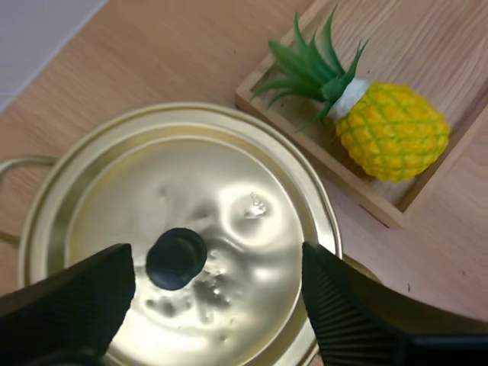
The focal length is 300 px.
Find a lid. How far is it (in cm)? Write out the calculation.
Pixel: (202, 168)
Endpoints: (24, 234), (338, 234)
Apparent size = 338 - 24 = 314 px
Actual size ≈ 17.4 cm
Depth = focal length * actual size / apparent size = 300 * 17.4 / 314 = 16.6 cm
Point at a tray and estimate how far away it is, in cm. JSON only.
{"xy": [428, 46], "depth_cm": 24.9}
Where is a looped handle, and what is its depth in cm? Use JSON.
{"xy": [9, 164], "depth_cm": 24.5}
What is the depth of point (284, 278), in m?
0.16
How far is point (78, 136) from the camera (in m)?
0.25
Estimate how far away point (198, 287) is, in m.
0.16
